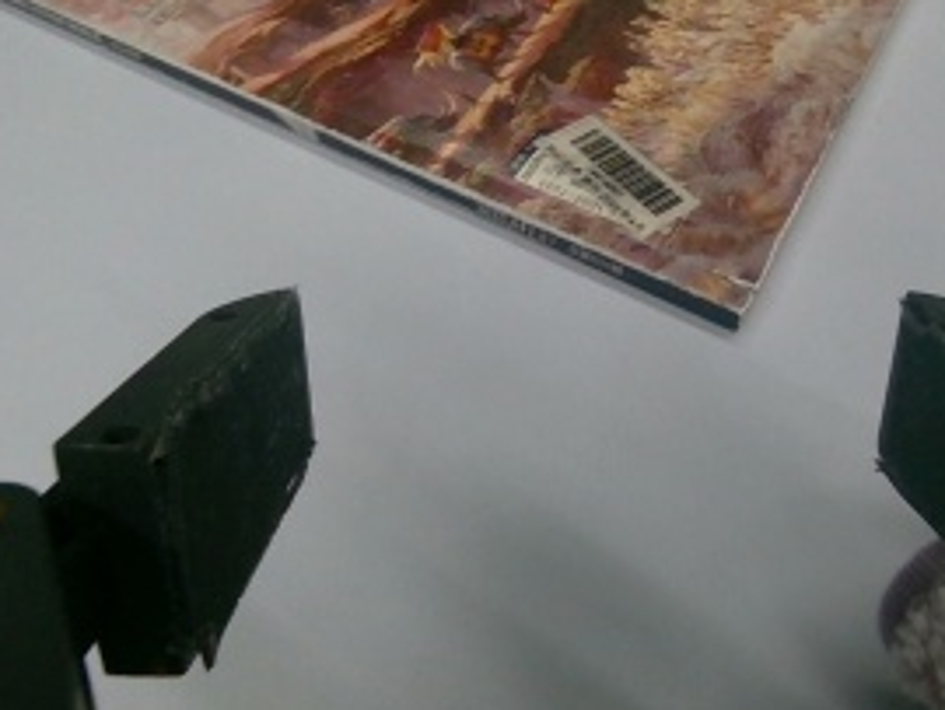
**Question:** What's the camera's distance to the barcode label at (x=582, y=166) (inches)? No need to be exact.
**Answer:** about 7 inches

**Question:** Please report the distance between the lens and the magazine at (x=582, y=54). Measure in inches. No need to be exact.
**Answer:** about 8 inches

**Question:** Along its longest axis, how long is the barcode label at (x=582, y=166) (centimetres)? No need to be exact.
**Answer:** about 4 centimetres

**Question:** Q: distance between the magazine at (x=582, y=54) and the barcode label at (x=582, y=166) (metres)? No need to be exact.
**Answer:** about 0.04 metres

